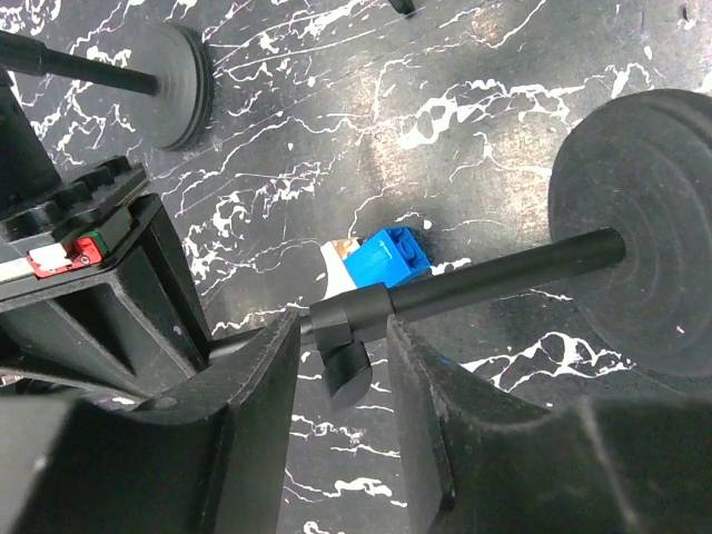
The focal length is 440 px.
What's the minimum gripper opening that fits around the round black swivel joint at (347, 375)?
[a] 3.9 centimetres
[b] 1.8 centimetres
[b]

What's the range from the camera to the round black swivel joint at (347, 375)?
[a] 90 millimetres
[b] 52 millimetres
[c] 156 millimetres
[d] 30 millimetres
[c]

